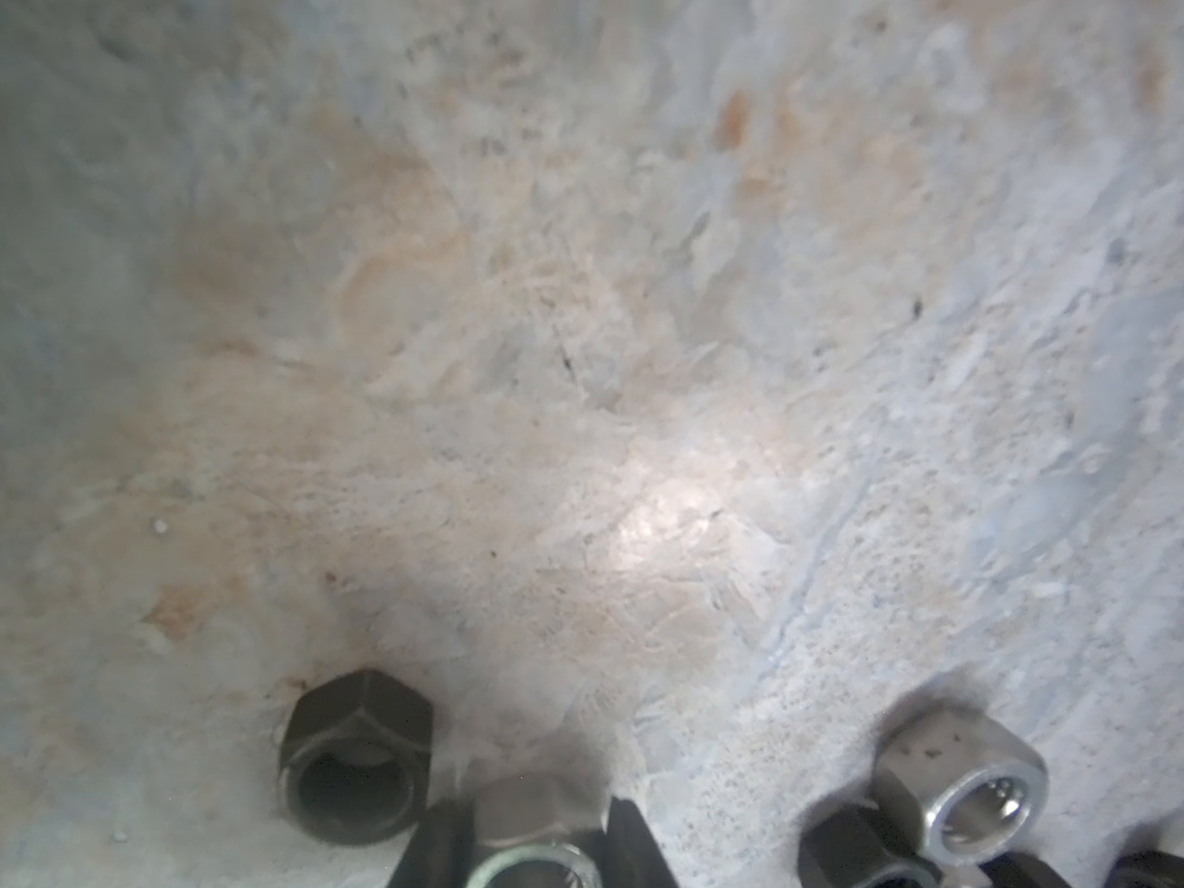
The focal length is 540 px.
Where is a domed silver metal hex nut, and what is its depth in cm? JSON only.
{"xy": [533, 881], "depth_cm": 9.0}
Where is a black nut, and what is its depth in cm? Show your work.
Position in the image: (360, 724)
Opposite edges: (279, 752), (430, 761)
Size in pixels = sqrt((430 - 279)**2 + (761 - 752)**2) = 151 px
Actual size ~ 2.0 cm
Distance from the camera = focal length * actual size / size in pixels = 540 * 2.0 / 151 = 7.2 cm
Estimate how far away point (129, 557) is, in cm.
7.1
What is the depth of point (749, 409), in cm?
7.7
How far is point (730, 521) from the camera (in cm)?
8.3
